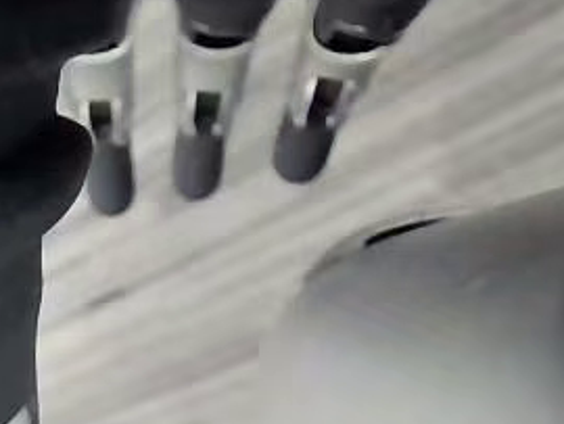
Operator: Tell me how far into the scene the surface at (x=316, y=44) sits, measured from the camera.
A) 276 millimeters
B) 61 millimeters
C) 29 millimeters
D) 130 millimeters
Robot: D
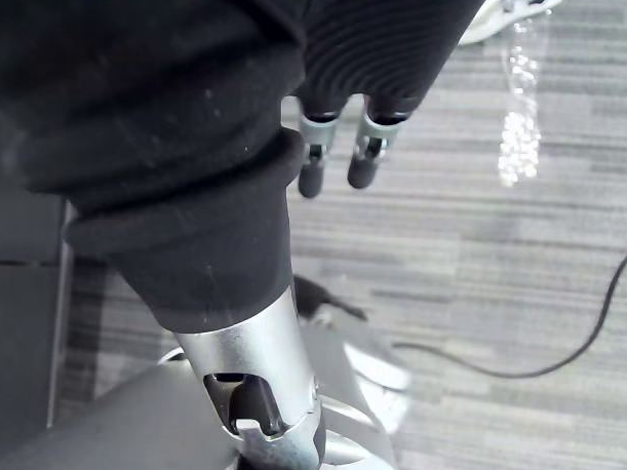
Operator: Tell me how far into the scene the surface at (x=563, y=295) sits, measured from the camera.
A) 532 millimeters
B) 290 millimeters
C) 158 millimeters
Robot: A
